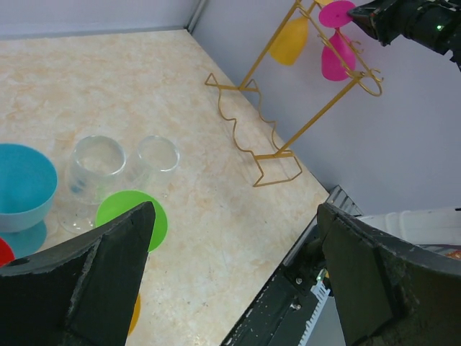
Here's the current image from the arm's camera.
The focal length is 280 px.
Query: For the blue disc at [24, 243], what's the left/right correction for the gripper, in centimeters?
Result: 29.9 cm to the left
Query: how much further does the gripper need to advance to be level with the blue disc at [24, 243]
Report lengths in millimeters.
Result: approx. 95 mm
